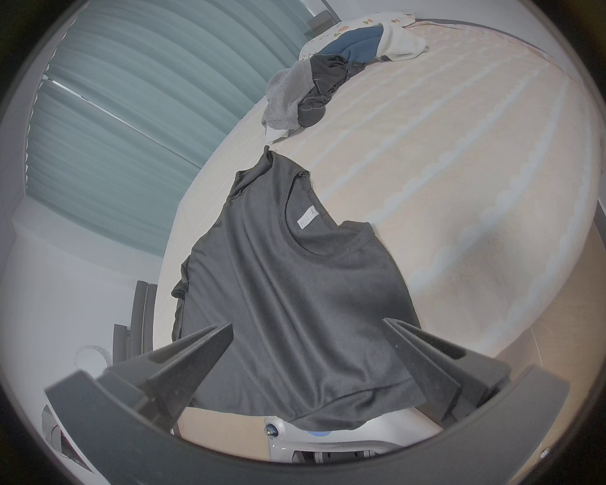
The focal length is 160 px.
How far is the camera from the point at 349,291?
0.149 meters

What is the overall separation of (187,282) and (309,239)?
433 millimetres

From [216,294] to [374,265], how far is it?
0.298 meters

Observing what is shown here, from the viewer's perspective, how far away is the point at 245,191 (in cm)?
36.2

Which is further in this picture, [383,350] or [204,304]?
[204,304]

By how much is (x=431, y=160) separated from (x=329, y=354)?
22.8 centimetres

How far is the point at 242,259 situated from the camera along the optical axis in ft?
0.909

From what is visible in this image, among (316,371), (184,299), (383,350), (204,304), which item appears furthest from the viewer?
(184,299)

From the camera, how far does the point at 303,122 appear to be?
0.304m

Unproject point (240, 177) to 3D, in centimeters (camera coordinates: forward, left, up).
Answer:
(38.3, 15.9, 16.6)

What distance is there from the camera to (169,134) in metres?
1.002

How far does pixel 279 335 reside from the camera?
175 millimetres

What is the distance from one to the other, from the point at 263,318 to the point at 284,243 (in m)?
0.104

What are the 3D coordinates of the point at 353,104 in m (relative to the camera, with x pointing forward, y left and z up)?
(0.254, -0.100, 0.275)

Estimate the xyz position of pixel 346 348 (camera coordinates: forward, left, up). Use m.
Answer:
(0.130, -0.040, -0.095)

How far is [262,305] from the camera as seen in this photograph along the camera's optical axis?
0.209 m

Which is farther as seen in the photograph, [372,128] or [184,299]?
[184,299]

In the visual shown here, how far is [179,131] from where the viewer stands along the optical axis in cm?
102.5

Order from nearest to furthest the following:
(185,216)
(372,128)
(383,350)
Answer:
(383,350) → (372,128) → (185,216)

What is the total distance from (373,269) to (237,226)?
28.1 cm

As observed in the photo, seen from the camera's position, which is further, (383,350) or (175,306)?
(175,306)

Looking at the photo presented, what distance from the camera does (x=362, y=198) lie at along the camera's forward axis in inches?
7.12

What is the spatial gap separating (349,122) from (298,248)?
0.238 metres
